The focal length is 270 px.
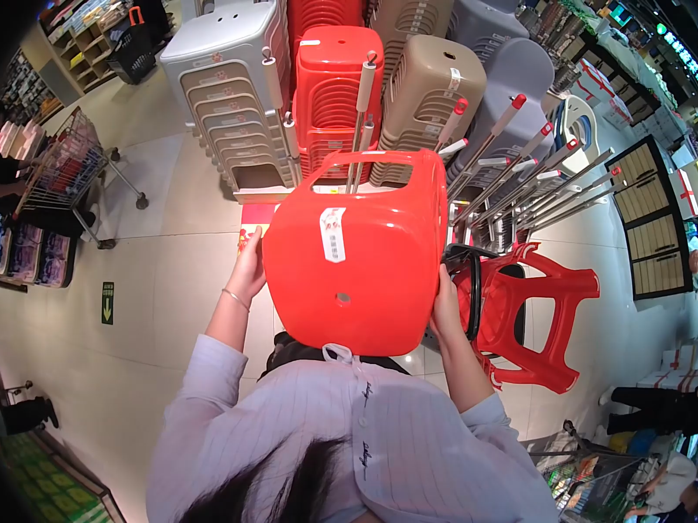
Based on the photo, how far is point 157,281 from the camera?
4.314ft

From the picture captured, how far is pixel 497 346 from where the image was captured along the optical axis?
910 mm

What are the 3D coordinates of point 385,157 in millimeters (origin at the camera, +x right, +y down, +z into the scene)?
(84, -244, 598)

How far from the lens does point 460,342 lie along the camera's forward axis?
389 mm

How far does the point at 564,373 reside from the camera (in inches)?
22.12

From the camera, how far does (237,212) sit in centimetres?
144.0

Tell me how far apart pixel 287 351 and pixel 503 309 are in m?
0.87

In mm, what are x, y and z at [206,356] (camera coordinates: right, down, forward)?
(-216, 141, 346)

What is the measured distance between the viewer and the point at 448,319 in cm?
39.5

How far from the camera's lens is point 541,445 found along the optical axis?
1.30 metres

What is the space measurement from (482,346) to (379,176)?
0.93 metres

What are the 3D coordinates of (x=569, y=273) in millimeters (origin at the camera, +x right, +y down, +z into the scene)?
(666, 33, 615)

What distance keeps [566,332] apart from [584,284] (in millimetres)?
169

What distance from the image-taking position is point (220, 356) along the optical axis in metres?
0.36

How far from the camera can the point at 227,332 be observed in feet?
1.27
